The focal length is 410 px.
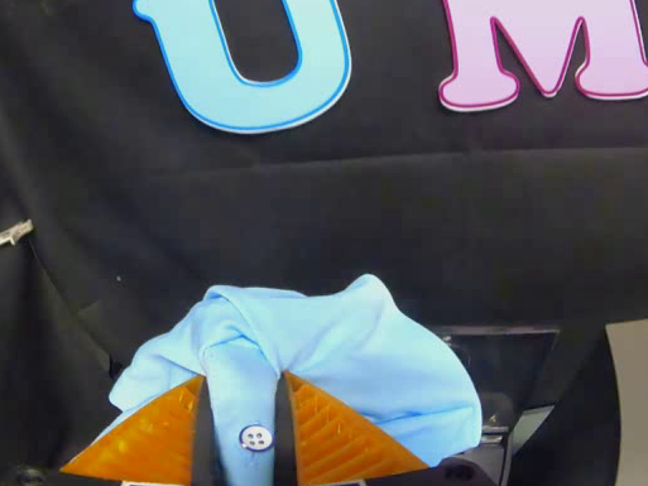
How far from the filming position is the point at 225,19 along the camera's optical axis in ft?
1.619

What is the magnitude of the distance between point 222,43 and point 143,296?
0.663 m

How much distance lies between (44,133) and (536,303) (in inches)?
40.22

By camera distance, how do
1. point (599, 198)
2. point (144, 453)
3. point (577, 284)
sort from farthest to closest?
point (577, 284) → point (599, 198) → point (144, 453)

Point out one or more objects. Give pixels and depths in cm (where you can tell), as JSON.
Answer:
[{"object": "light blue shirt", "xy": [316, 352]}, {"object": "small clip", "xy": [12, 234], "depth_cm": 76.3}]

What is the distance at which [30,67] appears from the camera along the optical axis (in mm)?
580

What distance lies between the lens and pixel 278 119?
57.8 centimetres

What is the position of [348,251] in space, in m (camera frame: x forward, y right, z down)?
(0.696, 0.041, 0.018)

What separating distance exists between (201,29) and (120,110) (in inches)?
8.87

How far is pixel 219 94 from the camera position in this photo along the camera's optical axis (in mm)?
568

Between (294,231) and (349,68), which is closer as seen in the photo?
(349,68)

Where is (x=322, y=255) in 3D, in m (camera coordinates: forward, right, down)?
(0.711, -0.001, 0.025)

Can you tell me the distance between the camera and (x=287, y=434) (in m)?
0.105

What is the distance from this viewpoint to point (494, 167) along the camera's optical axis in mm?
560

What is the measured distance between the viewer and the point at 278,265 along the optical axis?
744 millimetres

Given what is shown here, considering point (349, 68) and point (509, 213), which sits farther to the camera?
point (509, 213)

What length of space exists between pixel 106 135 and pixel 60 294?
551 millimetres

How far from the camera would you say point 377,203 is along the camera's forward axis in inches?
24.90
